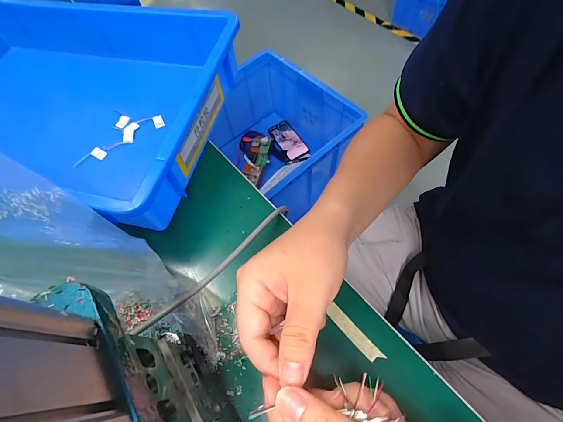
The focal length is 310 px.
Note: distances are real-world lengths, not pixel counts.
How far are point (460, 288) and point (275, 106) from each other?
33.48 inches

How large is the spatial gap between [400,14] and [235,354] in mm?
1548

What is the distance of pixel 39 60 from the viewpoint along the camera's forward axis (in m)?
0.48

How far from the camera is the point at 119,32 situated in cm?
42.3

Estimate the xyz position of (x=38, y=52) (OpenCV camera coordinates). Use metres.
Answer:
(-0.374, -0.243, 0.474)

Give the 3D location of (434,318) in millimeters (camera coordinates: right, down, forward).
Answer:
(226, 159, 457)

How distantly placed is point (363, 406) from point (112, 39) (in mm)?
528

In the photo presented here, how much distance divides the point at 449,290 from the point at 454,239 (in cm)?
8.0

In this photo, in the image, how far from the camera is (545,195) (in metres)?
0.24

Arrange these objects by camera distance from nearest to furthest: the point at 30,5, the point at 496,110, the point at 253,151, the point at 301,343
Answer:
the point at 301,343, the point at 496,110, the point at 30,5, the point at 253,151

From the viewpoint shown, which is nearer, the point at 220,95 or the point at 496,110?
the point at 496,110

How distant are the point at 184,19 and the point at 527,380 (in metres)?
0.60

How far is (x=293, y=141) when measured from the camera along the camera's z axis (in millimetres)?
1022

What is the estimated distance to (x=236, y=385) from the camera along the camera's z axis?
266mm

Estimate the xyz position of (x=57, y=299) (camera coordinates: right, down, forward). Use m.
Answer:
(-0.095, 0.038, 0.131)

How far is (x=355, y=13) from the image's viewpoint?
1526 millimetres

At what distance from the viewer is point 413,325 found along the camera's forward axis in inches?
20.09

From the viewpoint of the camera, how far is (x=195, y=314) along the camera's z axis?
291 millimetres

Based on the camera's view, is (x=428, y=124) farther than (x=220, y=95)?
No

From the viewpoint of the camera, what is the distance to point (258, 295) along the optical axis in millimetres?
213

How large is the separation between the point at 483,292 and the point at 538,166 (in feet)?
0.58

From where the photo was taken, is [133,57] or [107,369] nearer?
[107,369]

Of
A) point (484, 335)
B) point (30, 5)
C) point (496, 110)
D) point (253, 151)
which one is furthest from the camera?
point (253, 151)
